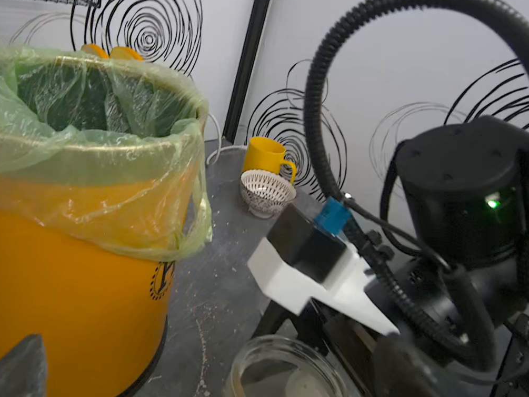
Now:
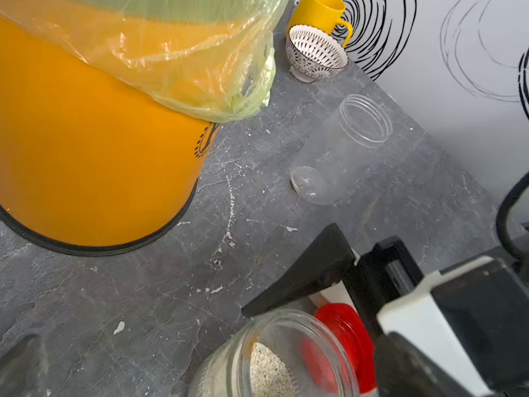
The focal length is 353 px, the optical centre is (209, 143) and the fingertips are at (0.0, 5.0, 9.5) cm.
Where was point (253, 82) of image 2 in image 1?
[193, 222]
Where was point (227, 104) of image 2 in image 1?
[170, 243]
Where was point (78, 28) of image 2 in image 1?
[36, 200]
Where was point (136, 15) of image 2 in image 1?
[78, 185]
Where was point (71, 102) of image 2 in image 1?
[32, 262]
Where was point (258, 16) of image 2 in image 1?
[171, 171]
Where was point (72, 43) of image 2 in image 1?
[32, 213]
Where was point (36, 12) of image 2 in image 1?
[4, 194]
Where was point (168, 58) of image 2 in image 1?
[106, 212]
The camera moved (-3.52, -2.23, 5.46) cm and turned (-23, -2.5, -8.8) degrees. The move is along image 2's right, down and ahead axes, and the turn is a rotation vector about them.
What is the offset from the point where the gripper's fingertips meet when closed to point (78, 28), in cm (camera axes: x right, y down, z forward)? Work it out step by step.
Match in image 1: (36, 200)
Lens distortion: small
With the camera's turn undone = (36, 200) rotated by (23, 2.5, 8.8) degrees = (54, 30)
Shift in x = 54 − 78 = -24 px
Pixels from centre = 54 − 209 = -155 px
Depth = (focal length × move right − pixels from centre × move ahead) ÷ shift = (353 × (-3.52) − (-155) × 5.46) ÷ (-24) = (-1242.56 − (-846.3)) ÷ (-24) = -396.26 ÷ (-24) = 16.5 cm
Right of the camera ≈ -6.1 cm
Down from the camera ≈ -5.0 cm
From the fingertips = (right, down, depth) − fingertips = (-6.1, -5.0, 16.5) − (0.0, 5.0, 9.5) = (-6.1, -10.0, 7.0) cm
Would the fingertips close on that exact spot? no
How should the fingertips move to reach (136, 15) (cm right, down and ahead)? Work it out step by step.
Match in image 1: (78, 185)
Lens distortion: small
With the camera's turn undone = (78, 185) rotated by (23, 2.5, 8.8) degrees = (96, 21)
Shift in x = 96 − 136 = -40 px
Pixels from centre = 96 − 209 = -113 px
Depth = (focal length × move right − pixels from centre × move ahead) ÷ shift = (353 × (-3.52) − (-113) × 5.46) ÷ (-40) = (-1242.56 − (-616.98)) ÷ (-40) = -625.58 ÷ (-40) = 15.6 cm
Right of the camera ≈ -3.2 cm
Down from the camera ≈ -5.3 cm
From the fingertips = (right, down, depth) − fingertips = (-3.2, -5.3, 15.6) − (0.0, 5.0, 9.5) = (-3.2, -10.3, 6.1) cm
Would the fingertips close on that exact spot? no
